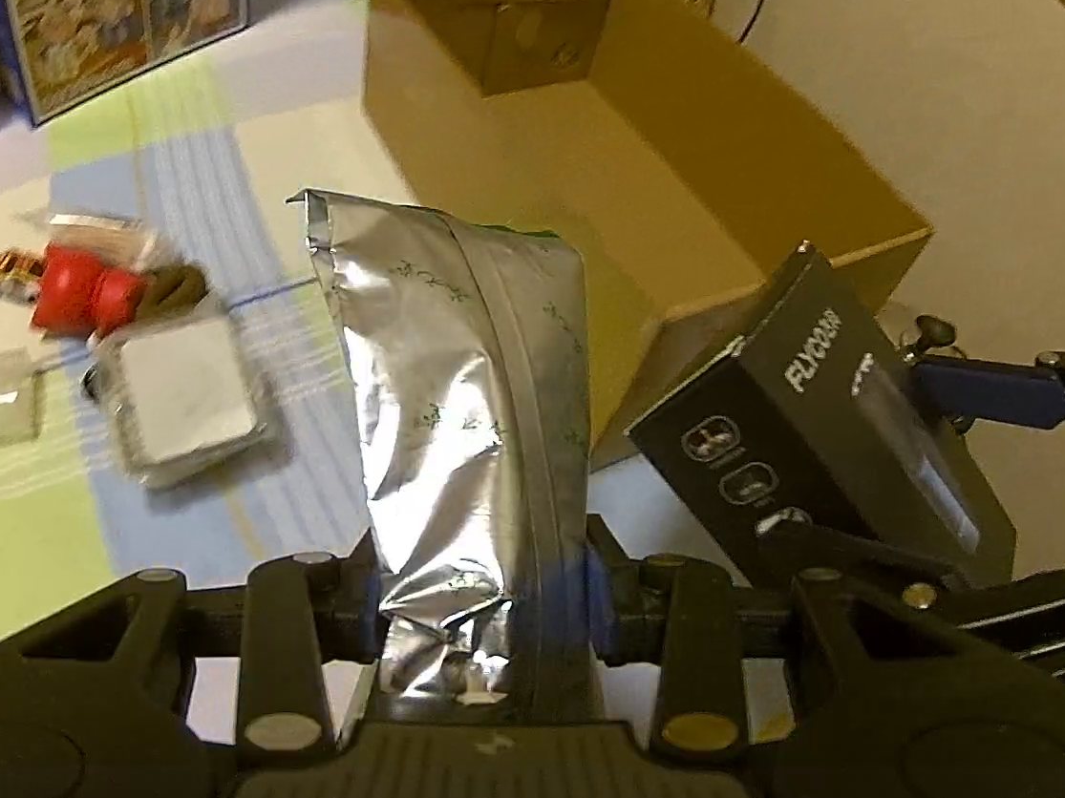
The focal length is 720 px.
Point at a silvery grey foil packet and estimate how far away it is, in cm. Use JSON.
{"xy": [461, 325], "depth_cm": 12.9}
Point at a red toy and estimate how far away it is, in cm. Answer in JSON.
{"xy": [84, 296], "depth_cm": 35.1}
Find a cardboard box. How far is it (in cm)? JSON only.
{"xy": [557, 93], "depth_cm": 58.5}
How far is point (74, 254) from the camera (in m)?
0.355
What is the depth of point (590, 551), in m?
0.121
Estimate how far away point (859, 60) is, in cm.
80.5
